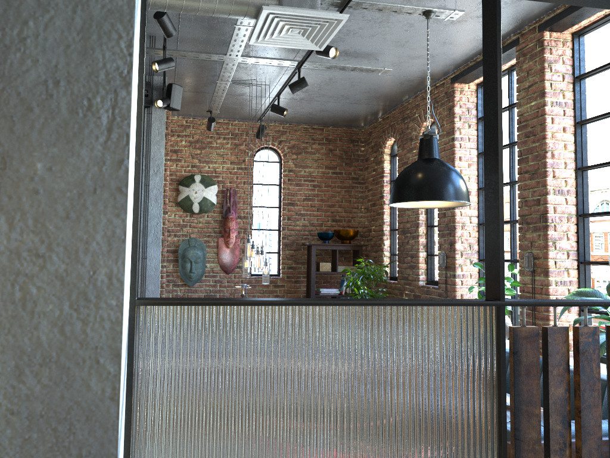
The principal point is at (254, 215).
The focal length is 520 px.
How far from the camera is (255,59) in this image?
4.54 meters

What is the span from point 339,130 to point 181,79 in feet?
8.82

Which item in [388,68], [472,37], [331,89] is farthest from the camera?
[331,89]

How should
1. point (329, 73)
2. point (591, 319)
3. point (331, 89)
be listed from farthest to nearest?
point (331, 89) > point (329, 73) > point (591, 319)

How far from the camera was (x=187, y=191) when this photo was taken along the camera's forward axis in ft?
22.2

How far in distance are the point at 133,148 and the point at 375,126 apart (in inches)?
253

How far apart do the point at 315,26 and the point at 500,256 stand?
7.95 ft

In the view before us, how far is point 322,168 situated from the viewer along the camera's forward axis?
7240 millimetres

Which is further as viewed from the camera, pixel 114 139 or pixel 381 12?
pixel 381 12

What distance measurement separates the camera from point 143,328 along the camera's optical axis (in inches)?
36.8

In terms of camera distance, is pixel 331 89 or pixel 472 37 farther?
pixel 331 89

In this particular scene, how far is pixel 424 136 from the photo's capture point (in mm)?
3499

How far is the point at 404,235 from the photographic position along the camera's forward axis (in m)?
6.01

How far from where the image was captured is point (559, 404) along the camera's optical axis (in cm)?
107

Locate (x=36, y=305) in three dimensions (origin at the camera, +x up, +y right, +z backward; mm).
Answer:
(-133, -322, -773)

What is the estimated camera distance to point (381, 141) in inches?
265

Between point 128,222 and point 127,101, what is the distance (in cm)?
19

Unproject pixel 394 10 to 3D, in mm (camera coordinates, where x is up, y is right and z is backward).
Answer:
(1395, 947, -3576)

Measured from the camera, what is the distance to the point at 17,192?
779mm

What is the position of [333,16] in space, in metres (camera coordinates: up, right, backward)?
(1.13, 0.45, -3.00)

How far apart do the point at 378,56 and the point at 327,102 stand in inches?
58.3

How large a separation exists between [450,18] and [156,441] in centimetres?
362

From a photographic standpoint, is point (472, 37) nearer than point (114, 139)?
No
